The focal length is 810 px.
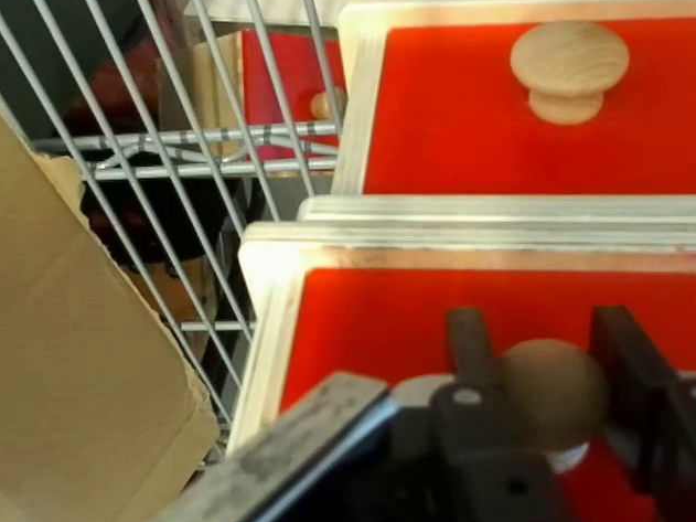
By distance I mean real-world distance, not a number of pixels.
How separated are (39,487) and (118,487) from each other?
2.01 inches

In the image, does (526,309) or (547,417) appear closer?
(547,417)

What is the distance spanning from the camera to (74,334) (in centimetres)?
39.6

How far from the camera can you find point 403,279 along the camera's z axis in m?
0.21

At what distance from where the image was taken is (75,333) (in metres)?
0.40

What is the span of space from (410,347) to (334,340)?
1.9cm

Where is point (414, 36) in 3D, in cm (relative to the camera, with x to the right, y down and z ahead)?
(2.3, -7.6, 27.5)

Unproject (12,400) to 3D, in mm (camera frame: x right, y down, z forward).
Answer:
(-150, 63, 375)

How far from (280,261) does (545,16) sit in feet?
0.42

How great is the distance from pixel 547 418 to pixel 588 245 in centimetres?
5.4

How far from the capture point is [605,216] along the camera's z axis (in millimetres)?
195

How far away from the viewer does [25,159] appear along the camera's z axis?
14.16 inches

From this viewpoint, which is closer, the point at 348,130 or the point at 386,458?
the point at 386,458

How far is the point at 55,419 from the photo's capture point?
1.301 feet

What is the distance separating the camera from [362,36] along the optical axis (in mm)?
280

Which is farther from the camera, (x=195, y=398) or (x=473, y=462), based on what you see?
(x=195, y=398)

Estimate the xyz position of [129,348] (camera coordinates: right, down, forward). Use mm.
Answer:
(-112, 45, 427)

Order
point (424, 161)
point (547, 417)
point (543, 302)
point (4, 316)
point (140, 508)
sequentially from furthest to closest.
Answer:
point (140, 508), point (4, 316), point (424, 161), point (543, 302), point (547, 417)

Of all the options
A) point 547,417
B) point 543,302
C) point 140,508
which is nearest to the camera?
point 547,417

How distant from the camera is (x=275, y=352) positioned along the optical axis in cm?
20.1

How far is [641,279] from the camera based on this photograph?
19.1cm

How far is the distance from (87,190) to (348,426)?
30.1cm
